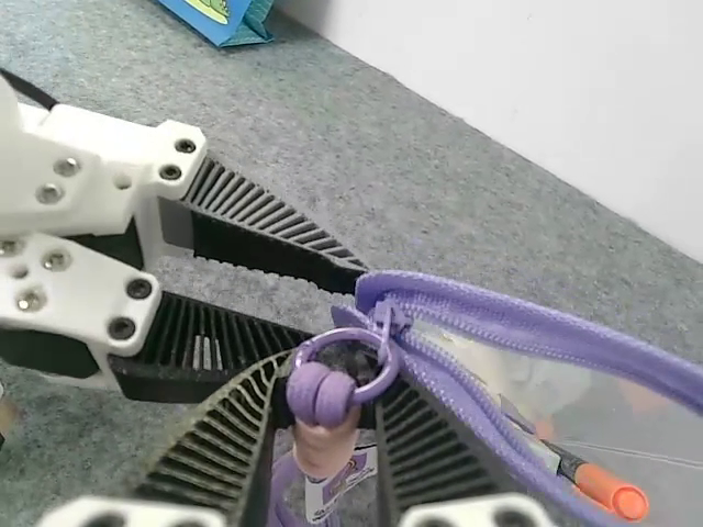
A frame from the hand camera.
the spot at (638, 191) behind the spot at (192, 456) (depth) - 0.419 m
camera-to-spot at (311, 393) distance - 0.113 m
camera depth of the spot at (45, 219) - 0.127 m
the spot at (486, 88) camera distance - 0.542 m
